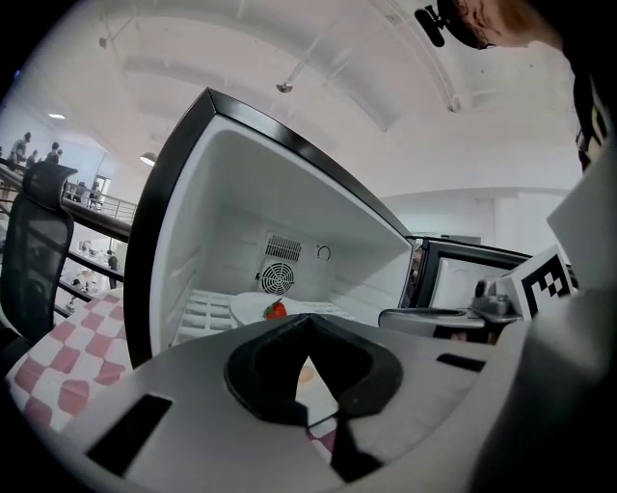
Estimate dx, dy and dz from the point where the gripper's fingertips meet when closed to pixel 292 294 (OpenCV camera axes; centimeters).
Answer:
(-4.7, 7.2, 24.9)

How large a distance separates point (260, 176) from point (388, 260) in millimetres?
302

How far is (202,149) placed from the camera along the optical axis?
0.07 m

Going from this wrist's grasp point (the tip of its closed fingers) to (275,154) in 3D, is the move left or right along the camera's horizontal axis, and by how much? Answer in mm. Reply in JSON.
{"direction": "left", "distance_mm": 34}

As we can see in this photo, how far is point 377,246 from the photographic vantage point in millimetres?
312

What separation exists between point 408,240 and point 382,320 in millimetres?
190

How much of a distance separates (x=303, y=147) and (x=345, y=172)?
2.08 inches

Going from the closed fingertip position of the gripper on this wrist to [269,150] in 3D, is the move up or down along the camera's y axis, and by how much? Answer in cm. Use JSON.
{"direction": "up", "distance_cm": 12.7}

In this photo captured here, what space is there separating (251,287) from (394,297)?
31.0 cm

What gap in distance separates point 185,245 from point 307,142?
139 millimetres

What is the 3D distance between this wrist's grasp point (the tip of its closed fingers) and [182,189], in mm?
129

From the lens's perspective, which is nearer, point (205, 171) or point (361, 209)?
point (205, 171)

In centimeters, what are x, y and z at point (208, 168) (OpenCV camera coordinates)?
(-8.0, -6.2, 9.6)

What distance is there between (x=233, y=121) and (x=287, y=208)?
15.7cm

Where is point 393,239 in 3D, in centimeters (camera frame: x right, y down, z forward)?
(15.8, -1.1, 24.4)

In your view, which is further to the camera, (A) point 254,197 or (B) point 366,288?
(B) point 366,288

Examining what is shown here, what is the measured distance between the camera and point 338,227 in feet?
0.88

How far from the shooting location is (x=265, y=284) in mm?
311

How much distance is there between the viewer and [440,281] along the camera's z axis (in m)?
0.22

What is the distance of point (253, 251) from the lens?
29.8 centimetres

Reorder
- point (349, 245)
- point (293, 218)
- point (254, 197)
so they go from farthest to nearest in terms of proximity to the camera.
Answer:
point (349, 245) > point (293, 218) > point (254, 197)

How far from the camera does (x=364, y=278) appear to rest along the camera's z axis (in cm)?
33.8

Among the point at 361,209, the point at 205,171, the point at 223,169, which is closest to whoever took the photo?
the point at 205,171

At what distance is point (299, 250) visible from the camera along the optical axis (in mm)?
361

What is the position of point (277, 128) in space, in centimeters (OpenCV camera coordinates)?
(-2.4, -9.1, 9.4)

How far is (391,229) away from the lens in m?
0.21

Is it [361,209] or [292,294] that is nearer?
[361,209]
